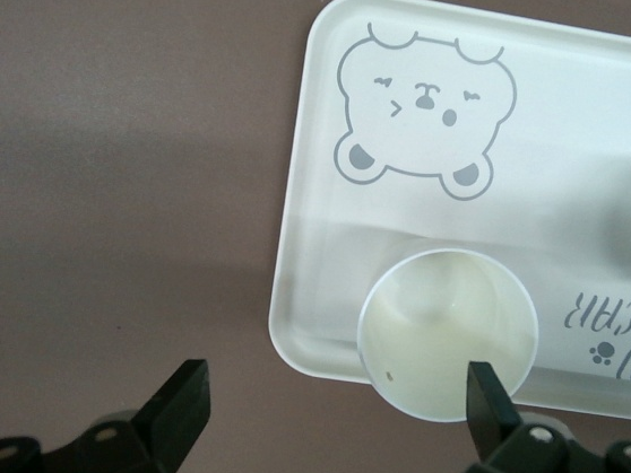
the tray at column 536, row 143 less than 4.8 in from the end effector fingertips
no
